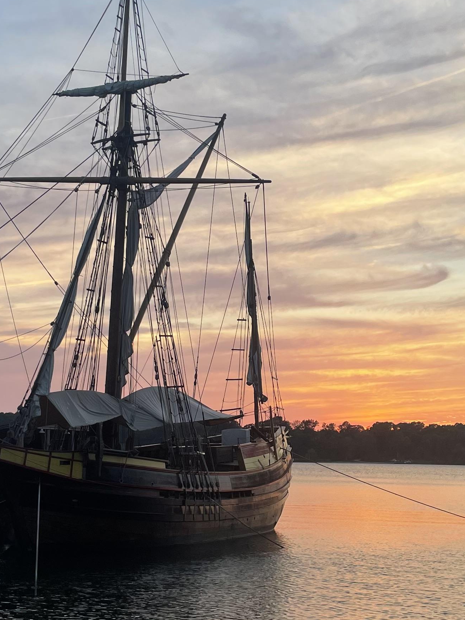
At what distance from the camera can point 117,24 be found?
57.3 metres

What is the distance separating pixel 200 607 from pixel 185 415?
2047 centimetres

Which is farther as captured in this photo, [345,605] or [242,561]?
[242,561]

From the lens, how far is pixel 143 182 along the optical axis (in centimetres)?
5400

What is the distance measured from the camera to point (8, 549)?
53.1m

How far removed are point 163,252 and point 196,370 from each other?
919 cm

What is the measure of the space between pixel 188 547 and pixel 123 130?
2253 cm

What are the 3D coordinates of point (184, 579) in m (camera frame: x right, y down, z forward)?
(-2.01, 11.21, 41.32)

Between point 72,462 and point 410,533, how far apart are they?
37.6 m

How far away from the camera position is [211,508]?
52.0m

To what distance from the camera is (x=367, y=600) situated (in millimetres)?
38493

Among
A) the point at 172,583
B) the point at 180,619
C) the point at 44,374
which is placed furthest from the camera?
the point at 44,374

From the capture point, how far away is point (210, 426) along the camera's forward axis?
62.6m

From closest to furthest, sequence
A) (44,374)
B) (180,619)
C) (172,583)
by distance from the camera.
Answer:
1. (180,619)
2. (172,583)
3. (44,374)

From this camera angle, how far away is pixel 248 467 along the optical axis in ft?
194

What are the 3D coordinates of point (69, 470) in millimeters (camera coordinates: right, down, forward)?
(-7079, 7005, 43328)

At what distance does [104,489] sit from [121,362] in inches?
373

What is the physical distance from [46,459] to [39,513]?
232 centimetres

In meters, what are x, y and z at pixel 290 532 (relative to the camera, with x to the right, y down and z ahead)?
(4.26, 16.41, 73.27)

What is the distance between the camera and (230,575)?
1725 inches

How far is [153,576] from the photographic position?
136 ft

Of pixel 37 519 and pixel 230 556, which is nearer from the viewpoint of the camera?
pixel 37 519

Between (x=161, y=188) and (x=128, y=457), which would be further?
(x=161, y=188)
